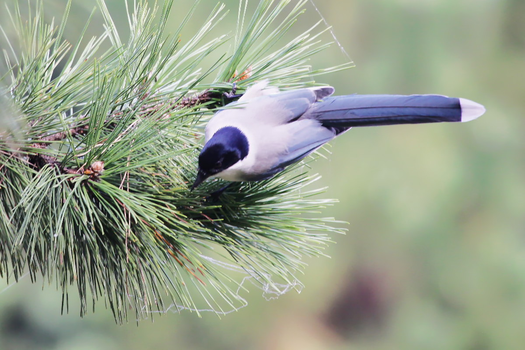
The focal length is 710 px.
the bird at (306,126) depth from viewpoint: 78.7 cm
